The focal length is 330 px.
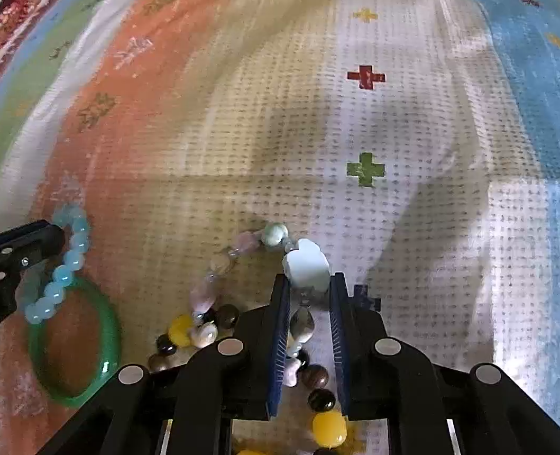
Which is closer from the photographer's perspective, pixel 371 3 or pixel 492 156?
pixel 492 156

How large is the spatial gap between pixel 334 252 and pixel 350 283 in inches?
0.56

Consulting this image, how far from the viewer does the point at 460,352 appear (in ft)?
0.33

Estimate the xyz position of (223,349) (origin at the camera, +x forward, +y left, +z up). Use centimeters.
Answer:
(7.9, 1.5, -3.1)

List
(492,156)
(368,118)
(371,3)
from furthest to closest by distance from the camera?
(371,3), (368,118), (492,156)

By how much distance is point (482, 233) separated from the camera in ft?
0.37

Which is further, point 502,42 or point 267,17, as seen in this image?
point 267,17

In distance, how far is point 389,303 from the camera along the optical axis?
0.377 feet

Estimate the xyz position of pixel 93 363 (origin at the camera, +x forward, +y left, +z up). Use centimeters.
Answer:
(13.7, 9.7, -7.0)

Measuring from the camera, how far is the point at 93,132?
0.634 feet

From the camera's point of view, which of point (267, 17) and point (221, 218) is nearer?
point (221, 218)

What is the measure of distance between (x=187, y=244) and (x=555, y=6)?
335mm

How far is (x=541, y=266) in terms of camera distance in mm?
101

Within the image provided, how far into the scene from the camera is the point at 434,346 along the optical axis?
0.343 feet

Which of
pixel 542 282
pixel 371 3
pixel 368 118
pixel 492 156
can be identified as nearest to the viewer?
pixel 542 282

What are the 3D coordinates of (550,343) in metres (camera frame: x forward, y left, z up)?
(0.091, -0.106, -0.050)

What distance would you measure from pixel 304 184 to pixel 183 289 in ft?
0.23

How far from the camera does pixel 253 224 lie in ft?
0.46

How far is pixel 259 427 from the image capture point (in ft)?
0.36

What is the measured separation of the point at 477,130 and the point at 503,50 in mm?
77

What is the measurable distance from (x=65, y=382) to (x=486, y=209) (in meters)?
0.23

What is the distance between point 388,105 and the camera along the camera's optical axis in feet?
0.47

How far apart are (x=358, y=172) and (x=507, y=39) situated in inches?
5.80
